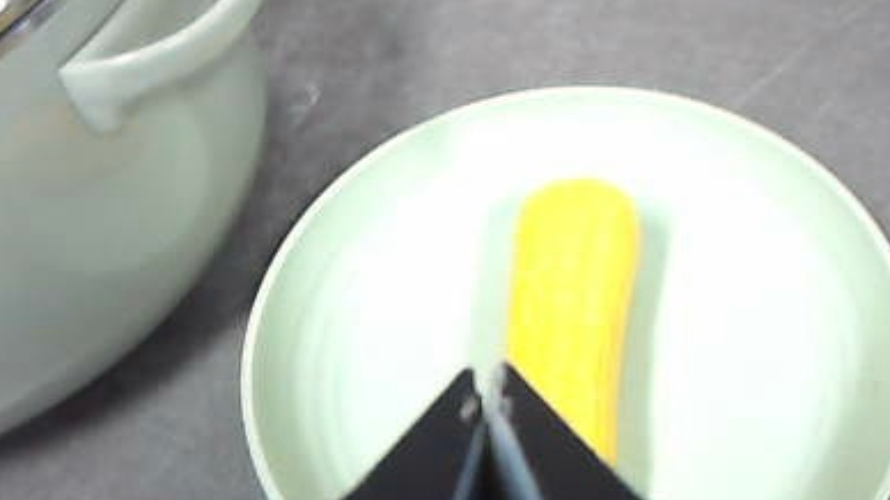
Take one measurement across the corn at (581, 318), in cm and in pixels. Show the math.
Physical size ≈ 3.5 cm
Edges: (509, 310), (627, 324)
Size in the image = sqrt((627 - 509)^2 + (324 - 310)^2) = 119 px
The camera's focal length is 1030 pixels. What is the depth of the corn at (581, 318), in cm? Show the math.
Distance from the camera = focal length * physical size / size in the image = 1030 * 3.5 / 119 = 30.3 cm
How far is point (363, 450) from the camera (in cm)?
31.5
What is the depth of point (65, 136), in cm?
27.0
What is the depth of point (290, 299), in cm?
33.5
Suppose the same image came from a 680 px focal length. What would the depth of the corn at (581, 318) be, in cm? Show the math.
Distance from the camera = focal length * physical size / size in the image = 680 * 3.5 / 119 = 20.0 cm
